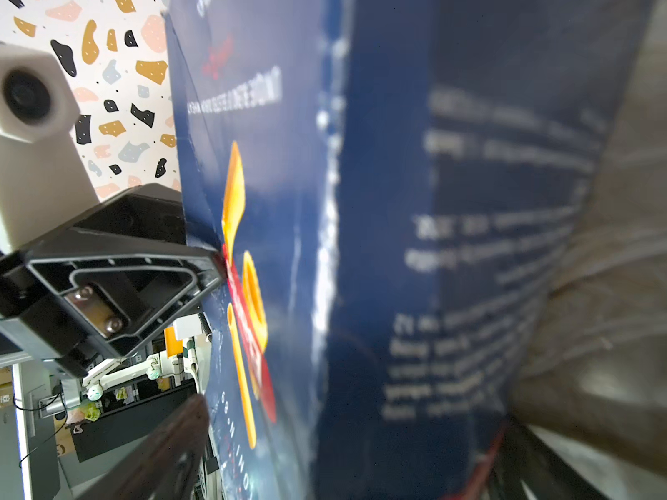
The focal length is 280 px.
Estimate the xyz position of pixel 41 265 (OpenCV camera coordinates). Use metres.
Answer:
(-0.132, 0.007, 0.131)

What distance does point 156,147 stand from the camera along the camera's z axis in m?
0.621

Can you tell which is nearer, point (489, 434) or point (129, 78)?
point (489, 434)

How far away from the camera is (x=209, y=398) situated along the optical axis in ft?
0.625

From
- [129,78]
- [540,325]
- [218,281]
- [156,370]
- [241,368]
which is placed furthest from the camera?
[156,370]

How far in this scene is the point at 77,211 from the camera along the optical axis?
158mm

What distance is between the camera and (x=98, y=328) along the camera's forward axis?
0.144 meters

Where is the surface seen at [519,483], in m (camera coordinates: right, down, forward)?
(0.051, 0.059, 0.075)

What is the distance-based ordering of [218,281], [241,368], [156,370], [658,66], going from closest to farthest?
[658,66], [241,368], [218,281], [156,370]

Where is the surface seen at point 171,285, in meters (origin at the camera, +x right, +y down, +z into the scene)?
(-0.082, 0.017, 0.146)

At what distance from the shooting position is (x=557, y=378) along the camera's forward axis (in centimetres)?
7.4

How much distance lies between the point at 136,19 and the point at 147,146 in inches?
8.37

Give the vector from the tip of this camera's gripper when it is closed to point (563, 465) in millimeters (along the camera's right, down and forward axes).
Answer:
(50, -4, -32)

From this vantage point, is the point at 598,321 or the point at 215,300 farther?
the point at 215,300

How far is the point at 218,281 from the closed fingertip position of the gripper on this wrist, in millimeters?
77

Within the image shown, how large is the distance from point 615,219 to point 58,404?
3.605ft

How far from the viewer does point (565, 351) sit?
7.2cm

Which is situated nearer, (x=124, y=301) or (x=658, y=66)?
(x=658, y=66)

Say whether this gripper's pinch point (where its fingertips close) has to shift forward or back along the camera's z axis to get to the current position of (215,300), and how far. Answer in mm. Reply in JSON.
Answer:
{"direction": "forward", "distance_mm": 58}

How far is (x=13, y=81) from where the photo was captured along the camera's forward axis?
0.389 ft

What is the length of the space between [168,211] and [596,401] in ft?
0.677

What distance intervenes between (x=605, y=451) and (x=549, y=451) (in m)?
0.014

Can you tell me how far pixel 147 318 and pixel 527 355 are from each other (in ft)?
0.554

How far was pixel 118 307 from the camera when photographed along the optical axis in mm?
146

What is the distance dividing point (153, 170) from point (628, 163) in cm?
75.6

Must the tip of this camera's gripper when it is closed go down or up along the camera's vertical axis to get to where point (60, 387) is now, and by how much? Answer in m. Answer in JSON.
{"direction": "down", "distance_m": 0.292}

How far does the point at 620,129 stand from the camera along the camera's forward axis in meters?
0.059
